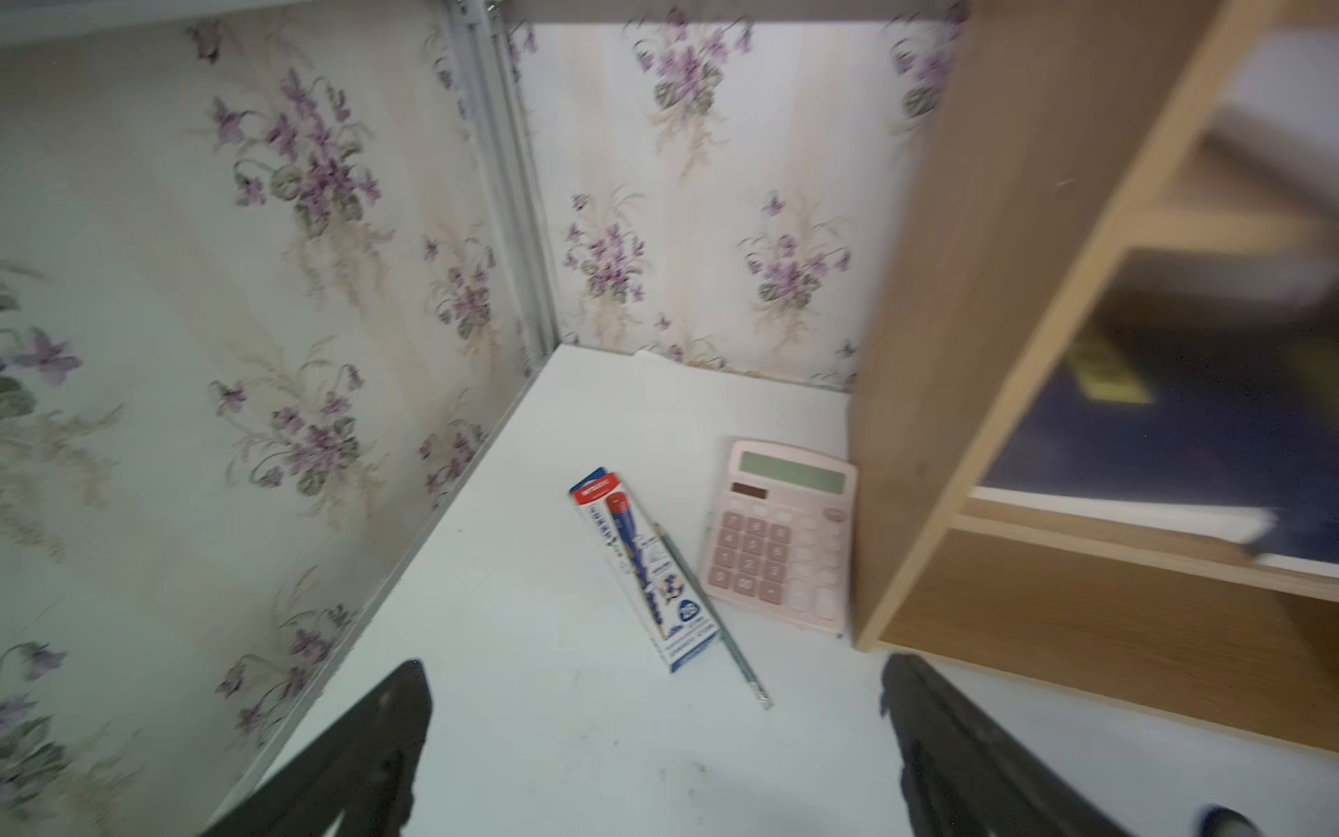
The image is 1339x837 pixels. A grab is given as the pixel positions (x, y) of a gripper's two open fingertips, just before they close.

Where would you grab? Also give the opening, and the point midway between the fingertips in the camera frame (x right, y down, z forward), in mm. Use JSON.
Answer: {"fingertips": [[603, 578], [671, 537]], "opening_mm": 71, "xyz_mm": [-22, 124, 431]}

